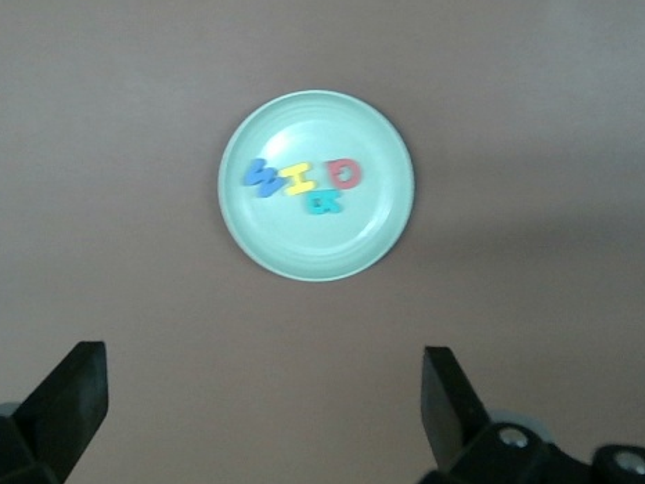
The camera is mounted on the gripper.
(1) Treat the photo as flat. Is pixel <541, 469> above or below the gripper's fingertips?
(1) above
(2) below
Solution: 2
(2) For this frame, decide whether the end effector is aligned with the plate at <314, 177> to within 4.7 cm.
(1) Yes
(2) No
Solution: 1
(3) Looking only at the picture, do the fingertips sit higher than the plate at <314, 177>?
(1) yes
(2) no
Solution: 2
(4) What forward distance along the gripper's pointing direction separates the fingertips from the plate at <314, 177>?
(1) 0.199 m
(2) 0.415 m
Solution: 2
